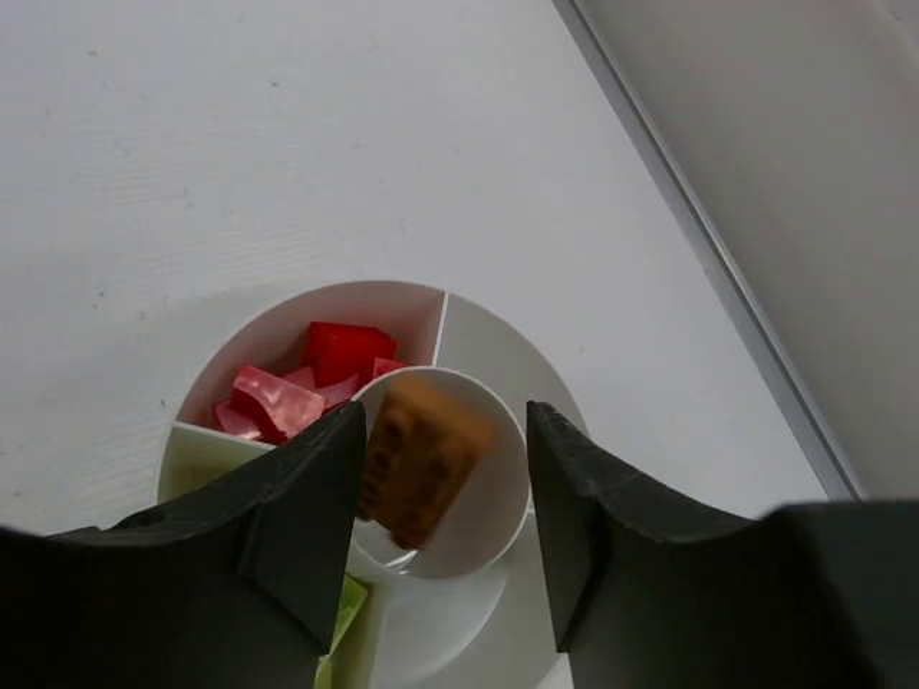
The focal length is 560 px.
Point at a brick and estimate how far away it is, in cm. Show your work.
Pixel: (420, 460)
Opposite edges: (372, 518), (455, 396)
Apparent span = √((455 - 372)² + (518 - 396)²) = 148 px
True span ≈ 4.5 cm
Depth = focal length · true span / apparent span = 560 · 4.5 / 148 = 17.0 cm
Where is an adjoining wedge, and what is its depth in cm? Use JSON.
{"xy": [366, 305], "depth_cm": 21.0}
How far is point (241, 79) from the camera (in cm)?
32.7
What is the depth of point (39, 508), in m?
0.217
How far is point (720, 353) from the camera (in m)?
0.393
